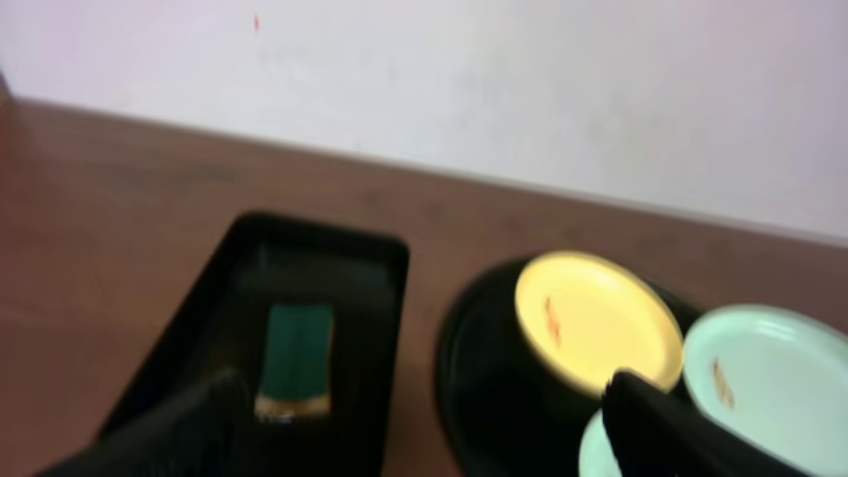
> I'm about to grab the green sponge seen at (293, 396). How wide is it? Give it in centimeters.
5.2 centimeters
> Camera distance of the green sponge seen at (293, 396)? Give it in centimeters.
33.3 centimeters
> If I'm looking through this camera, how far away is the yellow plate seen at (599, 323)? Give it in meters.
0.477 meters
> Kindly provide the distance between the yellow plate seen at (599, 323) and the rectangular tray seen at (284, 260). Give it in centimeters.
35.4 centimeters
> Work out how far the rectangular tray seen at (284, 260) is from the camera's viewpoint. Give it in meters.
0.467 meters
